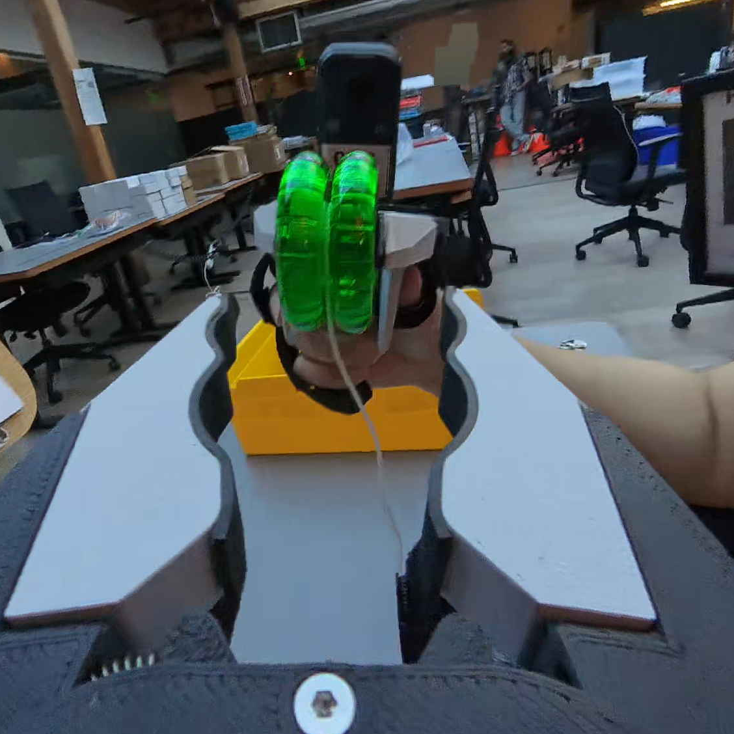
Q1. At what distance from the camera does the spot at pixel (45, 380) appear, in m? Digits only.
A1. 2.953

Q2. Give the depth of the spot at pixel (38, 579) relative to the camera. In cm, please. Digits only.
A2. 6.5

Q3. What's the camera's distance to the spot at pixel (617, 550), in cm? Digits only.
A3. 7.2

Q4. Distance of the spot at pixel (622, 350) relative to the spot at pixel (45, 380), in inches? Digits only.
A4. 124.6

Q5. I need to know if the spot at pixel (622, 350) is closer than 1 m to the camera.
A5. Yes

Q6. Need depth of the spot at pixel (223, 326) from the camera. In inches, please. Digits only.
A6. 4.7

